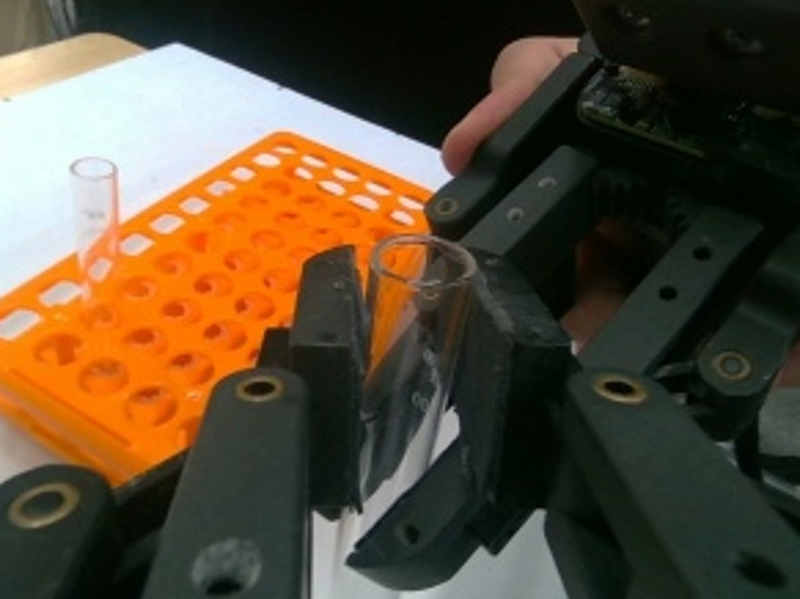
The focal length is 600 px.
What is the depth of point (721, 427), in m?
0.09
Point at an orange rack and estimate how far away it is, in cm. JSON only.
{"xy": [100, 386], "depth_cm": 22.1}
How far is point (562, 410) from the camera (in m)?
0.07
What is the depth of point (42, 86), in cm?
51.4
